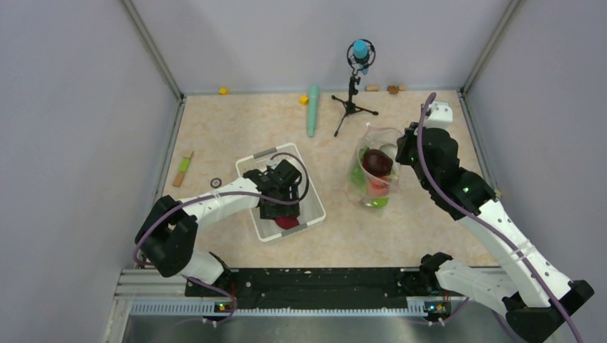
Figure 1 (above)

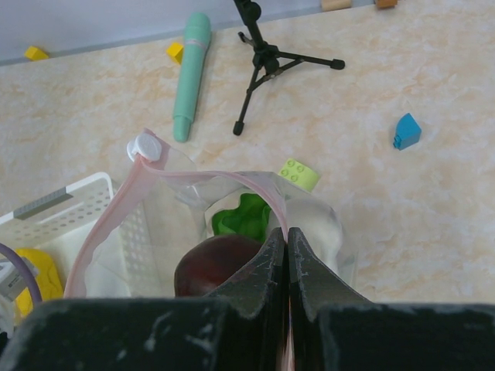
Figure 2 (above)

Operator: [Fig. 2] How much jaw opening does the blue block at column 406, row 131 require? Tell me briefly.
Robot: The blue block at column 406, row 131: about 4.1 cm.
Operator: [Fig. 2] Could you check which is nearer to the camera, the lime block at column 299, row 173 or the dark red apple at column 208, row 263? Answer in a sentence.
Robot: That's the dark red apple.
